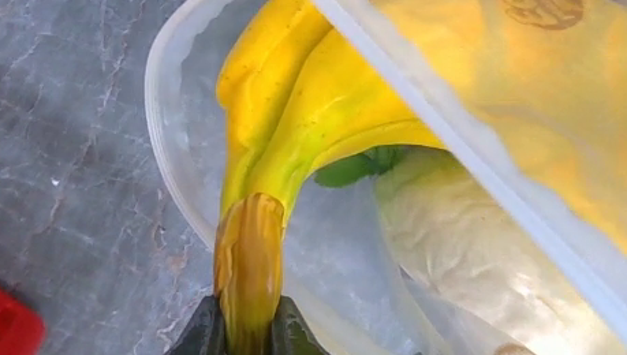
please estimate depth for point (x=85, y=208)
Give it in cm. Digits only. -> 30.8
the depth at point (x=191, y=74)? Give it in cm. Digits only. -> 28.6
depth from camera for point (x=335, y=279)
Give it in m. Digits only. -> 0.323
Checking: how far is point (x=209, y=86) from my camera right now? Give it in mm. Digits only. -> 287
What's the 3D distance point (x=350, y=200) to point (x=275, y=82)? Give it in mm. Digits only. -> 169
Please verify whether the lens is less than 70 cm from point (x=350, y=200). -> yes
